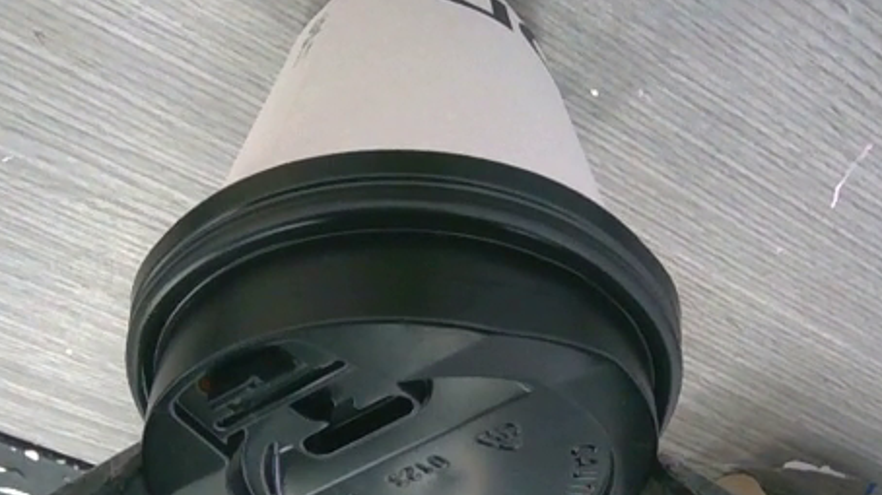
From the end effector fingertips to the black plastic lid at (407, 315) it is 2.1in.
